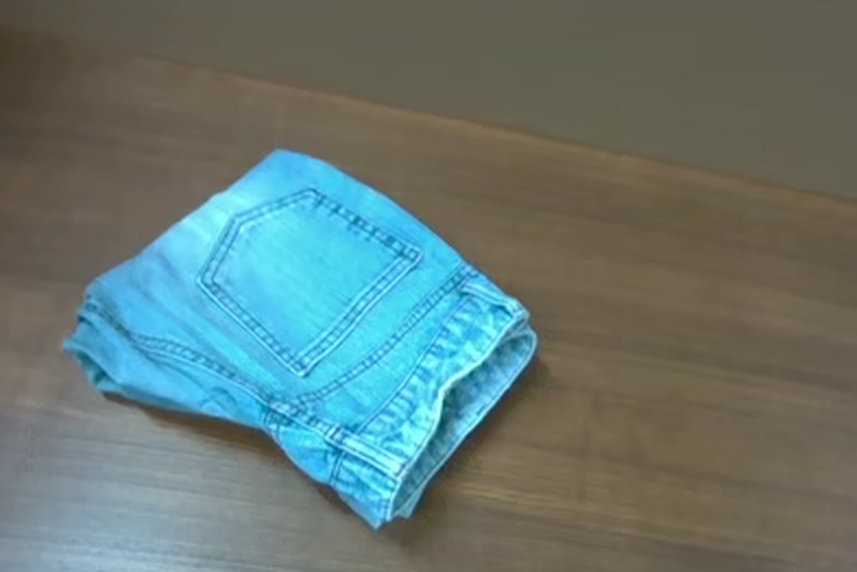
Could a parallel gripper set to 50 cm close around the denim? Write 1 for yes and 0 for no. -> 1
